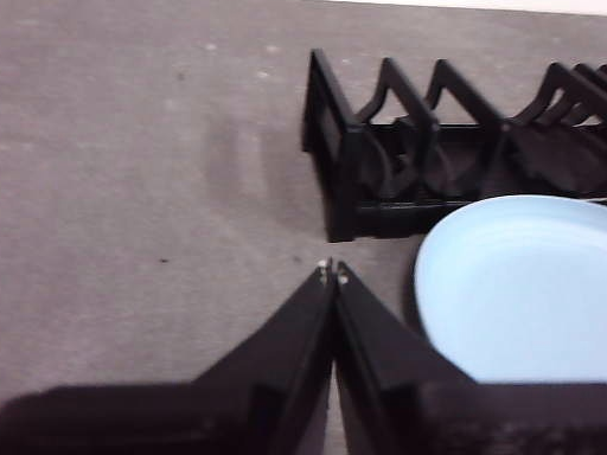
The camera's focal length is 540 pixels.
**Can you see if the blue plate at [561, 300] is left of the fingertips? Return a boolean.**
false

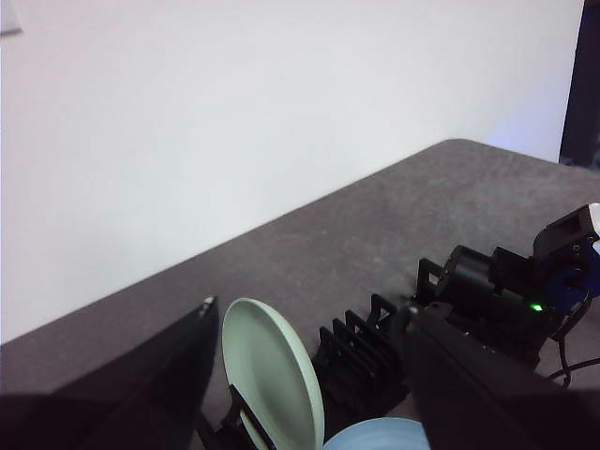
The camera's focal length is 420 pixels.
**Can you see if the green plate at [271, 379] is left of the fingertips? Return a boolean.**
true

